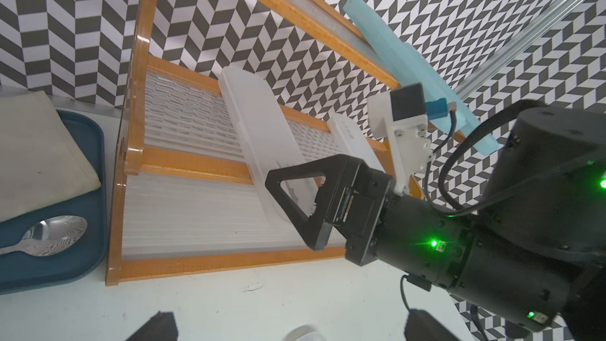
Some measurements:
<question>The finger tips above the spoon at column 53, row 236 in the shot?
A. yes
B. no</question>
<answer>B</answer>
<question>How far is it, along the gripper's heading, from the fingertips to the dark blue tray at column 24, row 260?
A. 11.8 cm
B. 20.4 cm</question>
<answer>A</answer>
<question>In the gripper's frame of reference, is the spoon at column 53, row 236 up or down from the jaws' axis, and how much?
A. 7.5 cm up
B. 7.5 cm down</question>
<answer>B</answer>
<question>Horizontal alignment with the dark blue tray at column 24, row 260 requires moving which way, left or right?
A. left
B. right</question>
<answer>A</answer>
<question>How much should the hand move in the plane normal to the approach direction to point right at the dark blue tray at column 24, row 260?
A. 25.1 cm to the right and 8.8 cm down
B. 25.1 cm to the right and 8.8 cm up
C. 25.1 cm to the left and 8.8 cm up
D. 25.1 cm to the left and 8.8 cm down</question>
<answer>D</answer>
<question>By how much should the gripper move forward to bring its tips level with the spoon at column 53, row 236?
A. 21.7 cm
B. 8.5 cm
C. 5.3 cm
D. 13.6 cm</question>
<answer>D</answer>
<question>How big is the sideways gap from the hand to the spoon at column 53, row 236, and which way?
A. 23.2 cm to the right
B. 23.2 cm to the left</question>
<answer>B</answer>
